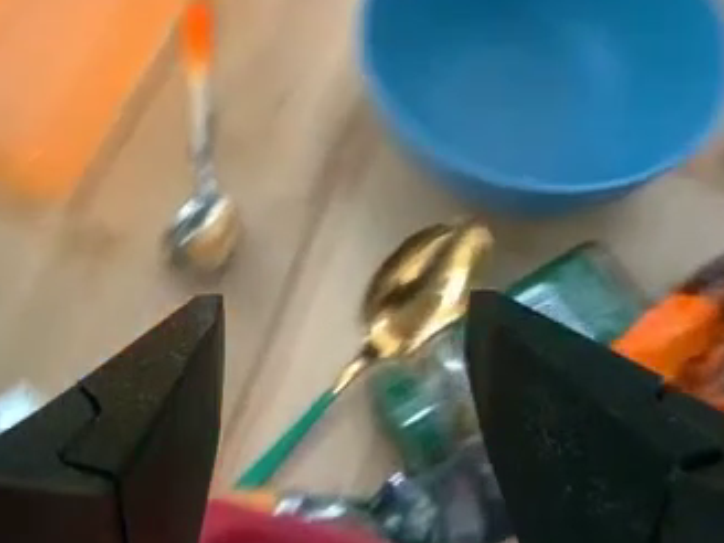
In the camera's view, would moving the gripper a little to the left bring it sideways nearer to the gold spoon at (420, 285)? no
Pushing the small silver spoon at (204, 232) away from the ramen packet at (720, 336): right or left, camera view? left
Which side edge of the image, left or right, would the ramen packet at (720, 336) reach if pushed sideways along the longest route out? left
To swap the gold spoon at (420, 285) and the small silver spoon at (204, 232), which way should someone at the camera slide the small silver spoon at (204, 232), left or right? right
